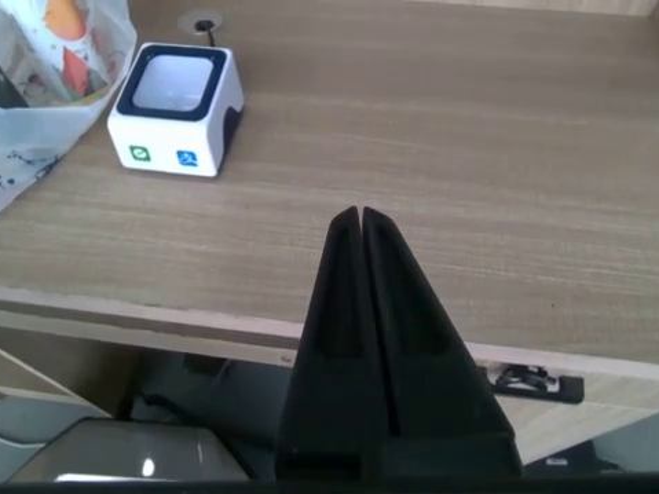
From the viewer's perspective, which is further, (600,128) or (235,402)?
(235,402)

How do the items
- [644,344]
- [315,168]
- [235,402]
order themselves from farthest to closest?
[235,402] > [315,168] > [644,344]

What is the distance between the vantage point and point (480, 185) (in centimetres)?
43.4

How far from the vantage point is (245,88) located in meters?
0.510

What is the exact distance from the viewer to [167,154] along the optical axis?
16.08 inches

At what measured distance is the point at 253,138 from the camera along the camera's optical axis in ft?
1.520

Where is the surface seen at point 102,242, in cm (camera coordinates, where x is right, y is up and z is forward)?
(-19.7, 0.4, 38.4)

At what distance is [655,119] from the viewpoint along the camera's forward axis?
0.498 metres

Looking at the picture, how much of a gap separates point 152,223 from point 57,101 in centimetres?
21.2

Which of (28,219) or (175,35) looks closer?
(28,219)

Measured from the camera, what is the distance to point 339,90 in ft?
1.686

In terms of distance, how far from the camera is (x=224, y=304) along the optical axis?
0.354 metres

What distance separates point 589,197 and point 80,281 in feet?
1.526

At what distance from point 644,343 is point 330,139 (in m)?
0.329

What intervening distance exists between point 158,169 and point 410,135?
0.846 ft

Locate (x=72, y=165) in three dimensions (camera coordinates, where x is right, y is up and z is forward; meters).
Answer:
(-0.255, 0.081, 0.436)

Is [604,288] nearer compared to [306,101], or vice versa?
[604,288]

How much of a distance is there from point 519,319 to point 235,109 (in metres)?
0.336

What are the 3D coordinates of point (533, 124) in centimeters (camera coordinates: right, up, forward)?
(22.3, 13.4, 48.9)

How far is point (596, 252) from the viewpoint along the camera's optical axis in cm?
39.5

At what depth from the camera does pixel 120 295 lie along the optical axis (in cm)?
35.6

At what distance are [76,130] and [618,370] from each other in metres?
0.516

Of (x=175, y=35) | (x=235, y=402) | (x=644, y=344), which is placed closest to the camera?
(x=644, y=344)
